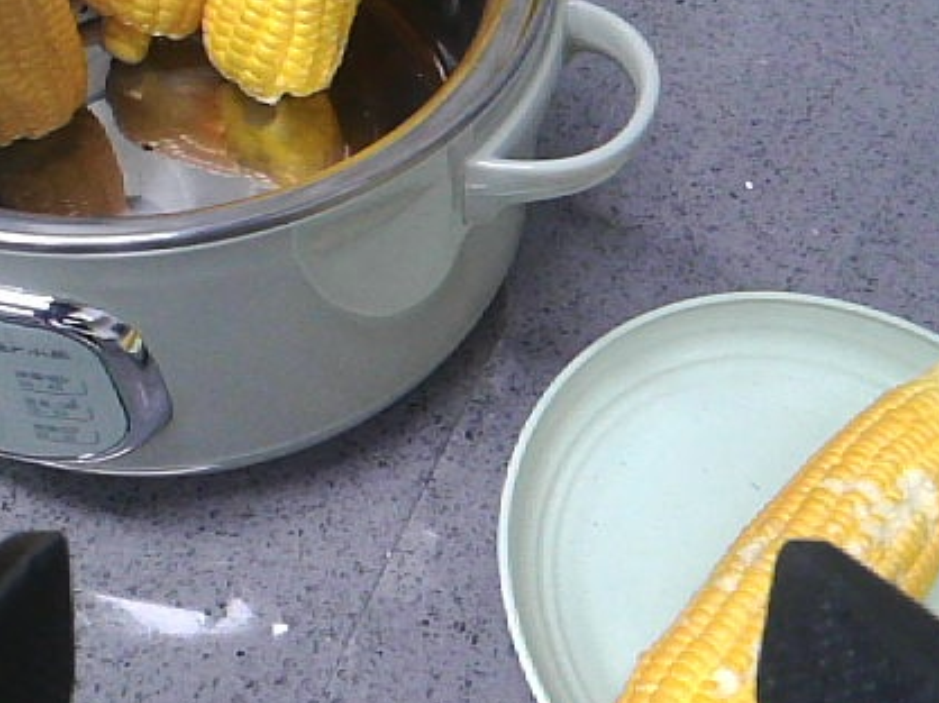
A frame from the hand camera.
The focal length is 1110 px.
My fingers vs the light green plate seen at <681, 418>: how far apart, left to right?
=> right 8.8 centimetres
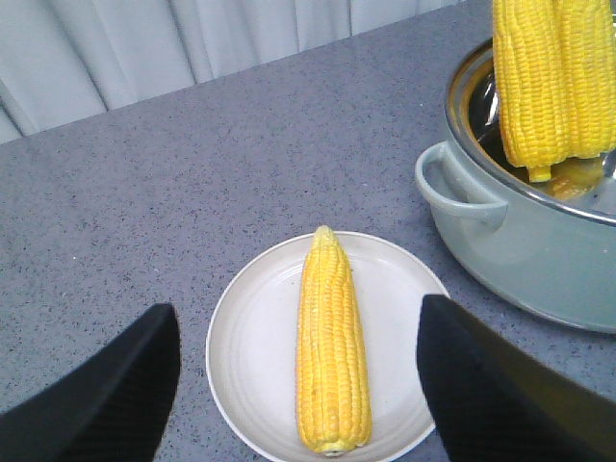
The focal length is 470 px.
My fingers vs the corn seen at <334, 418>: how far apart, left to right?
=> right 2.6 centimetres
